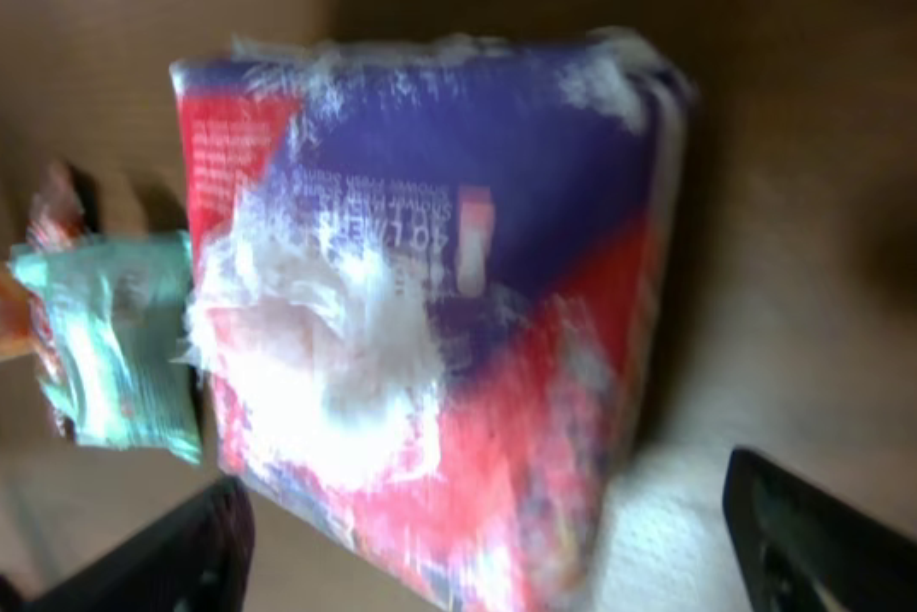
### Which way should the end effector shift to line up with the green packet @ (110, 288), left or right?
left

### what's the forward distance to the green packet @ (110, 288) from the fingertips along the gripper's pointing direction
Round it. Write numbers in words.
six inches

